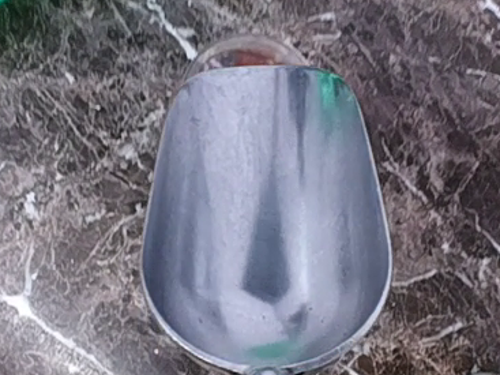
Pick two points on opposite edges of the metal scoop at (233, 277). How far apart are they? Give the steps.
Physical size ≈ 5.3 cm
Edge pixels: (143, 277), (390, 277)
Size in pixels = 390 − 143 = 247 px
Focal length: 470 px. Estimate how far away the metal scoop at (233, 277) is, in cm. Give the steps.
Depth = focal length × physical size ÷ size in pixels = 470 × 5.3 ÷ 247 = 10.1 cm
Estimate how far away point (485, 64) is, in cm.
37.3
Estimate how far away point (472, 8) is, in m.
0.378
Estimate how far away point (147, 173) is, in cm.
31.2
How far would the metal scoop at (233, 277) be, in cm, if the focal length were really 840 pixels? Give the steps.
Depth = focal length × physical size ÷ size in pixels = 840 × 5.3 ÷ 247 = 18.0 cm
